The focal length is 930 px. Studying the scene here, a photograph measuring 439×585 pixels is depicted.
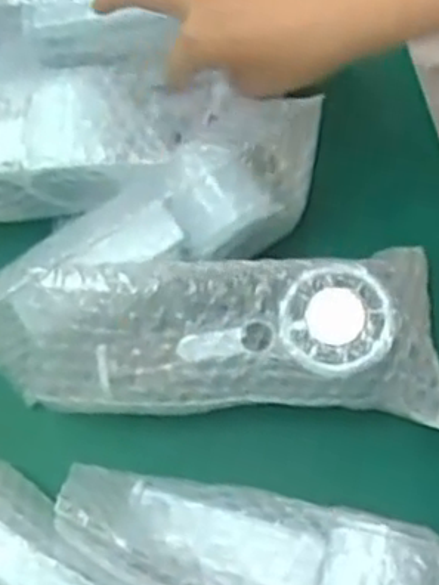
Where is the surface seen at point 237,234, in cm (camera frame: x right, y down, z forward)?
(0.9, -3.1, 48.7)

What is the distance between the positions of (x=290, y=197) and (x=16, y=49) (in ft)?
0.593

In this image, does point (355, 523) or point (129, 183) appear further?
point (129, 183)

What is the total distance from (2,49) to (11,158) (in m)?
0.063

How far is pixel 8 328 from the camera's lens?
45.1cm

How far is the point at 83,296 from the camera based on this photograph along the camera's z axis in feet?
1.447

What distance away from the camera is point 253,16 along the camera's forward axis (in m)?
0.424

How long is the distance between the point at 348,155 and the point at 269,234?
0.222 feet

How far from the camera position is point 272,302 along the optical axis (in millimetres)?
454

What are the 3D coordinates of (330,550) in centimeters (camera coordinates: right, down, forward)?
(5.0, 11.6, 41.9)

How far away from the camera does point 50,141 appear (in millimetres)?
489

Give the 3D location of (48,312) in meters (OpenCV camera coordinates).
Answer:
(-0.082, 0.009, 0.442)

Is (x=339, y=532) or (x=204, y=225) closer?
(x=339, y=532)

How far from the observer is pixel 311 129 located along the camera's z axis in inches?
19.08

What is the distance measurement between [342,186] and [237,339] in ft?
0.424

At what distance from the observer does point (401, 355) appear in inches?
17.80

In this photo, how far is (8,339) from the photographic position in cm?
45.5

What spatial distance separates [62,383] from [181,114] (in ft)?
0.589

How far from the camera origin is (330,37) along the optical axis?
1.359 ft

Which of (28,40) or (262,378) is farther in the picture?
(28,40)

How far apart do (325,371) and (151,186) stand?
0.132 meters
